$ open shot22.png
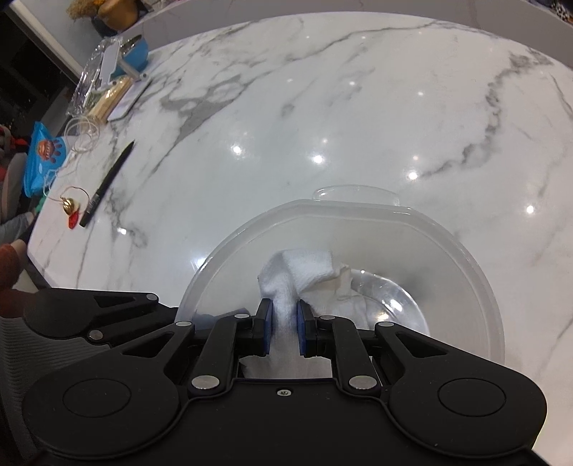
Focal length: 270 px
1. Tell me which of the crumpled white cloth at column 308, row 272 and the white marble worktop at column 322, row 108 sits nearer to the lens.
It looks like the crumpled white cloth is nearer.
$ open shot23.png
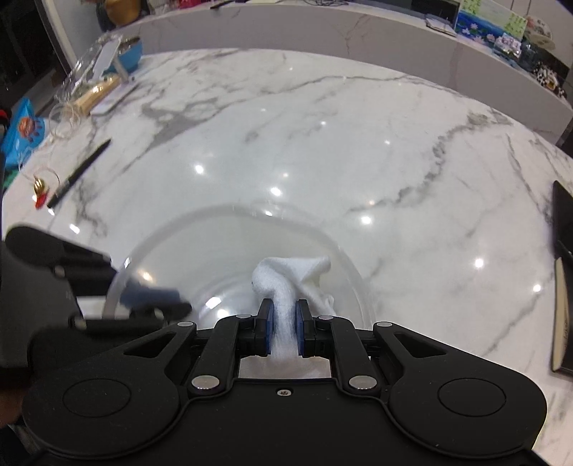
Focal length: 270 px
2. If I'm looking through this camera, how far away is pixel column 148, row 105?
Roughly 14.0 inches from the viewpoint.
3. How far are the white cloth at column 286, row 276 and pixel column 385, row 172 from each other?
Around 7.1 inches, point to point.
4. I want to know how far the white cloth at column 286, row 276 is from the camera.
Its depth is about 5.5 inches.
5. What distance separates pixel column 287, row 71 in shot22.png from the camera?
Roughly 10.8 inches.
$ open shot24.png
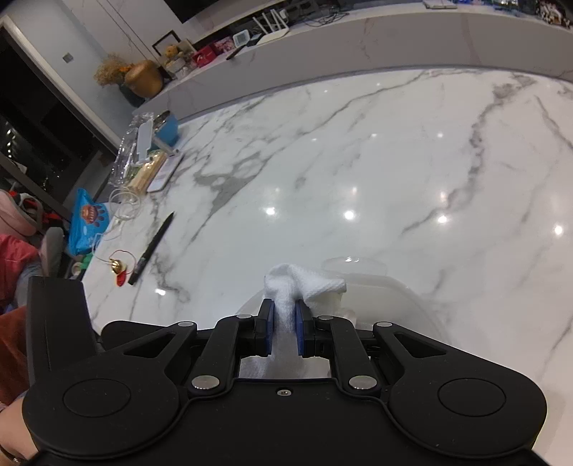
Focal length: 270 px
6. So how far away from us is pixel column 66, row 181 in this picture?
The camera is 86.7 inches from pixel column 66, row 181.
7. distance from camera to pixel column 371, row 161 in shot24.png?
That's 11.4 inches.
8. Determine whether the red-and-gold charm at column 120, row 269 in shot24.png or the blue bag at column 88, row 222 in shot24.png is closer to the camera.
The red-and-gold charm sits closer.
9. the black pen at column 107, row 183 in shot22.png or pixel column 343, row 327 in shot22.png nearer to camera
Going with pixel column 343, row 327 in shot22.png.
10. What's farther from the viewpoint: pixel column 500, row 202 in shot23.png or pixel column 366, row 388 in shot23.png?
That would be pixel column 500, row 202 in shot23.png.
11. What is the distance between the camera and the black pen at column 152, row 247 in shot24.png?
The depth is 15.5 inches.
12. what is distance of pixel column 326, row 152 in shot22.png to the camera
8.6 inches from the camera.
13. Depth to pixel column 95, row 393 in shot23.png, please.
Somewhere near 1.7 inches.
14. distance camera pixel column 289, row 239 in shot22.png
Roughly 7.0 inches from the viewpoint.
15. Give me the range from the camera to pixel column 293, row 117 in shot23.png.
Maybe 12.0 inches.
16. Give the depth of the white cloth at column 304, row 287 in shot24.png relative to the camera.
Somewhere near 5.2 inches.
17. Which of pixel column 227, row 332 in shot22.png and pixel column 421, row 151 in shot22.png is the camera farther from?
Pixel column 421, row 151 in shot22.png, it's more distant.
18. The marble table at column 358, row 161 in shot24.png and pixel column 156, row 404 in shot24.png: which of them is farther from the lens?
The marble table at column 358, row 161 in shot24.png, by depth.
